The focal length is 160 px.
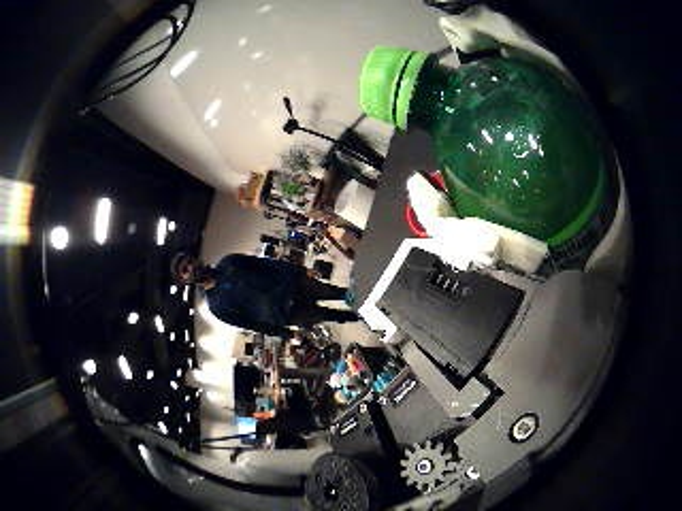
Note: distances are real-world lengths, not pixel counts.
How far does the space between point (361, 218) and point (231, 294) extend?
957 millimetres

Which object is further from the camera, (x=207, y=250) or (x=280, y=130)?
(x=207, y=250)

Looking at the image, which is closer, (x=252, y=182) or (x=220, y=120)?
(x=220, y=120)

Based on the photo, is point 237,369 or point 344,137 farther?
point 237,369

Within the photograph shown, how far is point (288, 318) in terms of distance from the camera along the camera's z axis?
3.398ft

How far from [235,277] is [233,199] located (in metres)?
4.622

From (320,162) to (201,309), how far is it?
5421mm

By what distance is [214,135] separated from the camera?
3.722 feet

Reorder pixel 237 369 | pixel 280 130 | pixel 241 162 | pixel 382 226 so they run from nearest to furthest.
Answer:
pixel 382 226 → pixel 280 130 → pixel 237 369 → pixel 241 162

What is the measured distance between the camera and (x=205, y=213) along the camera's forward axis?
412.4 cm

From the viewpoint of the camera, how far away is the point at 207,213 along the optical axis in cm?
414.5

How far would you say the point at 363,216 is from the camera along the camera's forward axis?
1.126 meters

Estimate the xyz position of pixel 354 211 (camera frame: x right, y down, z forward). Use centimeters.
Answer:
(11.8, -26.5, 111.3)

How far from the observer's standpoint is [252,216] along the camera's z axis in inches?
180.42

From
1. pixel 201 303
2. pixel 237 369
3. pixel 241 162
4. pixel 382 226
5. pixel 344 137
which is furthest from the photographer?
pixel 201 303

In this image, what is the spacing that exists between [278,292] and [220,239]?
4667 millimetres

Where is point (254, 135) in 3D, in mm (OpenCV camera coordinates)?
(-684, -959, 1110)

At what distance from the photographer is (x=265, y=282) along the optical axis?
0.943 m

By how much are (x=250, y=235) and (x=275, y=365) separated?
13.508 ft

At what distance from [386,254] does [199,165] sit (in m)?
3.278

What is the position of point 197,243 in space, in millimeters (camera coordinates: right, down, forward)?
(-4226, -215, 4077)

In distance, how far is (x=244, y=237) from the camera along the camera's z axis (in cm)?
458.4

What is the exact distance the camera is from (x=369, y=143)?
3.092 ft
